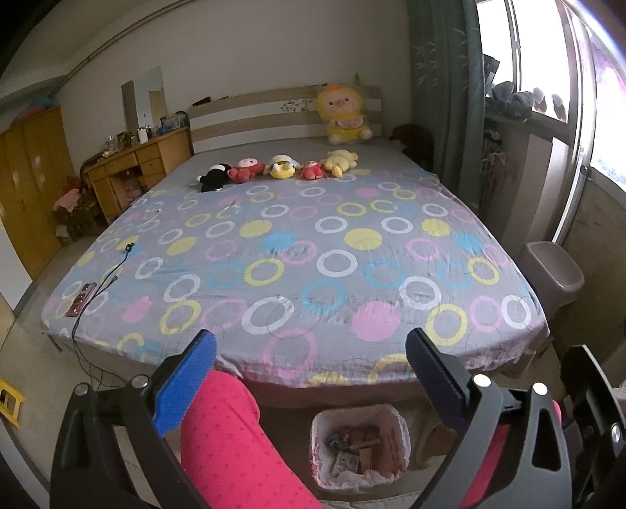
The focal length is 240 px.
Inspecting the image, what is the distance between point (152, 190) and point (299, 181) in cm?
105.7

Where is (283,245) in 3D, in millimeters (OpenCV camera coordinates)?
(-79, -52, 701)

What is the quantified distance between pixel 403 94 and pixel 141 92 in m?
4.437

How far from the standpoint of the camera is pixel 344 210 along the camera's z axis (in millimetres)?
843

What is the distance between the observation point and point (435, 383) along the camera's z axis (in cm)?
7.9

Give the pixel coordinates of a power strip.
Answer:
(80, 299)

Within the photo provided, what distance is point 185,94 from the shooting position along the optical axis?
5.559 feet

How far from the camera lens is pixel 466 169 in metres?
1.043

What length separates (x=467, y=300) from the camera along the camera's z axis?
47.6 centimetres

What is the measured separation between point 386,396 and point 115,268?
97.0 centimetres

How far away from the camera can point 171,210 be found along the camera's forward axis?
39.41 inches

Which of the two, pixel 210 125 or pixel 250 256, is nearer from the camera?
pixel 250 256

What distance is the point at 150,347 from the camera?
0.432m

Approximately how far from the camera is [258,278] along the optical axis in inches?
23.38

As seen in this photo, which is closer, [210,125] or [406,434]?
[406,434]

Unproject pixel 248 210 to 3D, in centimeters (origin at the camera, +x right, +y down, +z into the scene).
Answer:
(-24.3, -20.5, 90.3)

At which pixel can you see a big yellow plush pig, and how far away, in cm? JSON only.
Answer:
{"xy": [344, 114], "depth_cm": 154.5}

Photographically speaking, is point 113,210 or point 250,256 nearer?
point 250,256

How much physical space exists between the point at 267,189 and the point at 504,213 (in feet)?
4.249

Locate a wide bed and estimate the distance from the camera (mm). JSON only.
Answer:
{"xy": [297, 250], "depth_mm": 678}
